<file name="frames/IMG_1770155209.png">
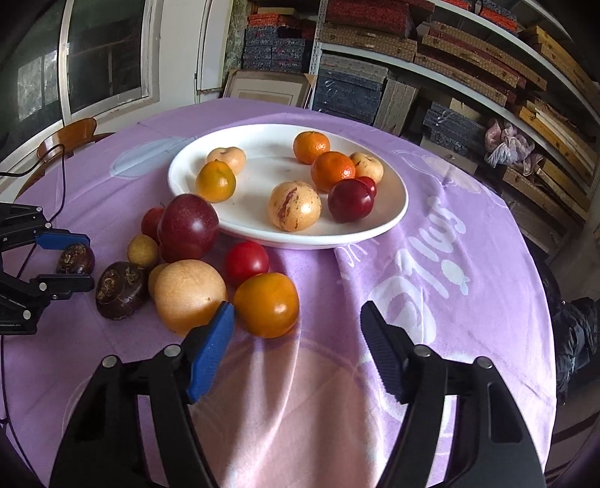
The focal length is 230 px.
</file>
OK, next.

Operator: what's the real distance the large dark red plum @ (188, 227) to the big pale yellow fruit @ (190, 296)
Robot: ~3.7 centimetres
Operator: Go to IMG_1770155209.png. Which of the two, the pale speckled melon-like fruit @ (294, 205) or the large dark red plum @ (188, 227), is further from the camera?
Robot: the pale speckled melon-like fruit
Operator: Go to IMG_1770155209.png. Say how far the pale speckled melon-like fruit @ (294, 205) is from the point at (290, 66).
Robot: ~150.5 centimetres
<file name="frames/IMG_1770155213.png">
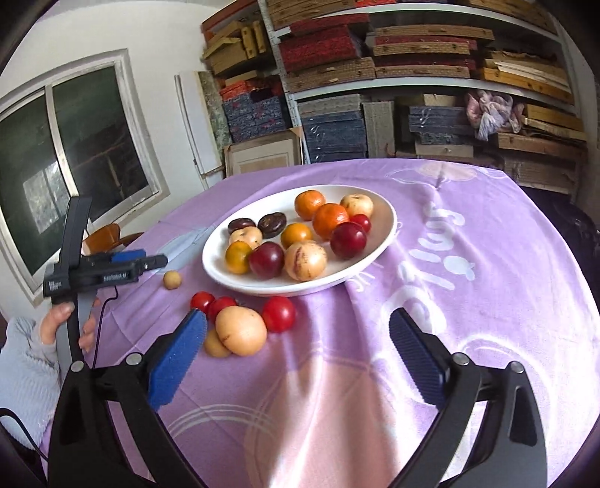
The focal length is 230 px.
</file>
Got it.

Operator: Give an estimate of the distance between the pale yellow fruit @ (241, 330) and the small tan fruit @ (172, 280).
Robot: ~17.7 centimetres
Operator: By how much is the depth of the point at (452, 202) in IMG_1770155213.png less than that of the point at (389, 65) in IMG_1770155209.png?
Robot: 58.4 centimetres
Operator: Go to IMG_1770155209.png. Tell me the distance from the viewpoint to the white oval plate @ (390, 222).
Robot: ~17.3 centimetres
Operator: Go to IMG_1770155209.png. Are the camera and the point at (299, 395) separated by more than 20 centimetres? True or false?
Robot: false
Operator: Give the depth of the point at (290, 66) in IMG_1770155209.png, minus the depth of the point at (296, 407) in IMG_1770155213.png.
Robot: 102.4 centimetres
